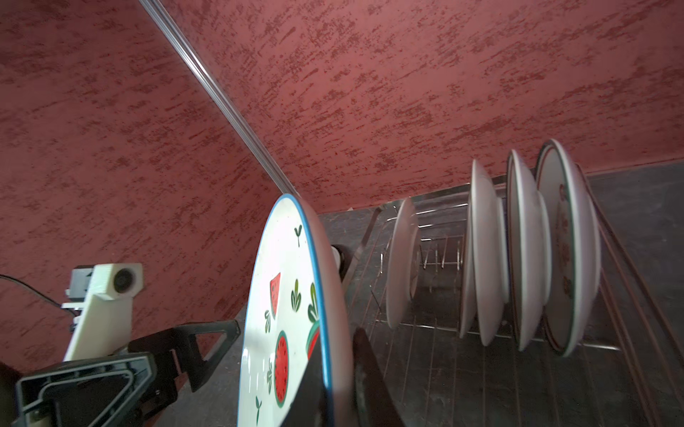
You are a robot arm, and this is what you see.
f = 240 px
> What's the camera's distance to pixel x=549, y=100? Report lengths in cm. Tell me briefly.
In this image, the depth of pixel x=549, y=100 is roughly 39.7 cm.
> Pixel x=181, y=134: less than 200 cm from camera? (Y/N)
Y
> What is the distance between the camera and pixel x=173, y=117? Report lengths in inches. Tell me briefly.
The camera is separated from pixel x=173, y=117 by 27.4 in.
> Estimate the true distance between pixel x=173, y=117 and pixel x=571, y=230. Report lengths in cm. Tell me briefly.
Between pixel x=173, y=117 and pixel x=571, y=230, the distance is 87.2 cm.
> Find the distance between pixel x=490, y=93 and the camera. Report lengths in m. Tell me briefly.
Measured from the camera, pixel x=490, y=93 is 0.429 m away.
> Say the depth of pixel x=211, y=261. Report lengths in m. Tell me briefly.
The distance from the camera to pixel x=211, y=261 is 0.728 m.
